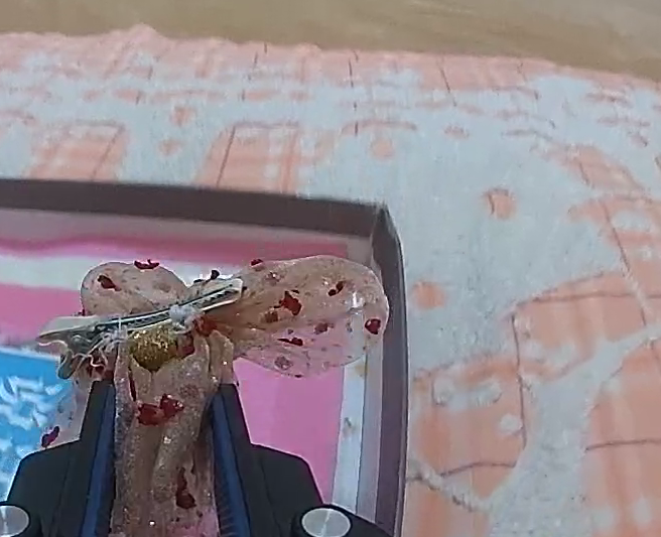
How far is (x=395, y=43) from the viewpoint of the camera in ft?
1.739

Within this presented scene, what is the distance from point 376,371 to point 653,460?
12.0 cm

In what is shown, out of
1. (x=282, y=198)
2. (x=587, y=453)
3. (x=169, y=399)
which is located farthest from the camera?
(x=282, y=198)

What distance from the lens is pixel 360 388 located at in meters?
0.235

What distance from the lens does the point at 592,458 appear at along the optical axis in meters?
0.211

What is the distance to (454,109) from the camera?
41.9cm

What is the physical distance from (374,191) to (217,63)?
200 mm

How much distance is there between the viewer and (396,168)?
0.348m

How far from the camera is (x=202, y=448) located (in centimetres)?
11.2

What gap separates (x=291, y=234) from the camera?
27.3 cm

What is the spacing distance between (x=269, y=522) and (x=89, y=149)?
0.332 metres

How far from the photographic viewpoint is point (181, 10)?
589 mm

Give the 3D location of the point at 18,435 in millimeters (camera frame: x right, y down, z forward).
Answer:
(-110, 62, 198)

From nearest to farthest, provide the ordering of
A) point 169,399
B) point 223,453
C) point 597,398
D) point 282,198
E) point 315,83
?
point 223,453 → point 169,399 → point 597,398 → point 282,198 → point 315,83

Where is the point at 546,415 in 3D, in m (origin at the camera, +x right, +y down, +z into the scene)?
(0.086, 0.055, 0.226)

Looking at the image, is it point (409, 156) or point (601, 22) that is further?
point (601, 22)

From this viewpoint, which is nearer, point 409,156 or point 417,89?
point 409,156

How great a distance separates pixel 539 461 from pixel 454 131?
0.778 ft

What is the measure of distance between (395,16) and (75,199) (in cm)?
43.8

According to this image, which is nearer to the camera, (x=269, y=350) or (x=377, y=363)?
(x=269, y=350)

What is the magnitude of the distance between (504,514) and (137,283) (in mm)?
143

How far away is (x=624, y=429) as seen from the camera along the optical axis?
22.2 cm

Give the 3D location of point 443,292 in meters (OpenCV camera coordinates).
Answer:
(0.051, 0.011, 0.274)
